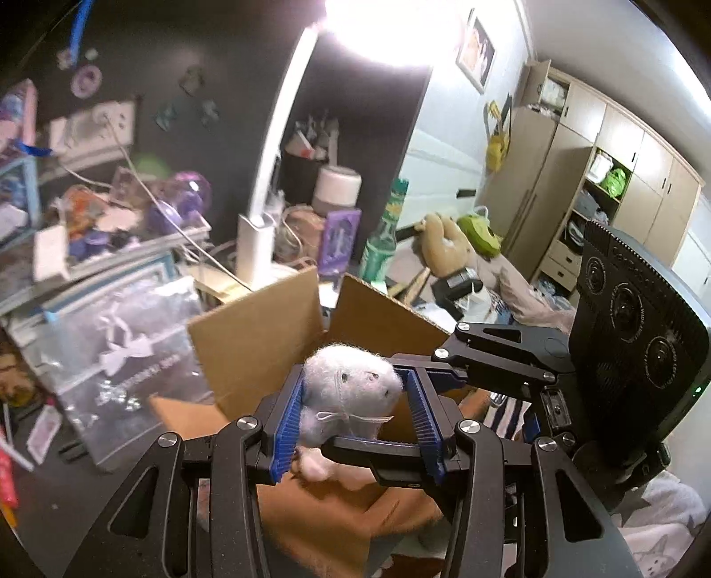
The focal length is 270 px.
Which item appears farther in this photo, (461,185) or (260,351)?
(461,185)

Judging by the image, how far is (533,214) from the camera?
2.019 metres

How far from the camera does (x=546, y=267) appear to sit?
213.5cm

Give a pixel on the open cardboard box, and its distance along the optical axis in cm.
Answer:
(253, 343), 20.6 cm

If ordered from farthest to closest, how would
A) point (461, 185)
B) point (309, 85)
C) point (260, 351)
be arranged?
point (461, 185) → point (309, 85) → point (260, 351)

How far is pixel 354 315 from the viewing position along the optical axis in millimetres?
250

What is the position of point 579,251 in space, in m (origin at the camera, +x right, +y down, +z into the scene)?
(2.156, -0.498, 1.931)

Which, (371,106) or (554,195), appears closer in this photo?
(371,106)

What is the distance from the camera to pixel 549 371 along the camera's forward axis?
11.5cm

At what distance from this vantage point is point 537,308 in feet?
4.093

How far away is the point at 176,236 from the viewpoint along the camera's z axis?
0.892ft

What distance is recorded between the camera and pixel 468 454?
2.69 inches

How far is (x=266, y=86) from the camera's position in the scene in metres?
0.382

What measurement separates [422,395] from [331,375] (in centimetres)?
4.1

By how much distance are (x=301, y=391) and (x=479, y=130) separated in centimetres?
190.2

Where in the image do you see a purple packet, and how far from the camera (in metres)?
(340, 240), 0.552 metres

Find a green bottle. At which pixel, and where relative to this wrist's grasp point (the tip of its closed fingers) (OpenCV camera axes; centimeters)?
(380, 249), offset (4.3, -12.2, 30.5)

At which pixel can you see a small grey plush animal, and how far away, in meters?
(347, 391), 0.115 meters

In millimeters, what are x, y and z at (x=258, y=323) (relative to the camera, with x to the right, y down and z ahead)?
(-75, 16, 206)

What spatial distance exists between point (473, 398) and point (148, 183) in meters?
0.459

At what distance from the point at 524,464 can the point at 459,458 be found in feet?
0.071
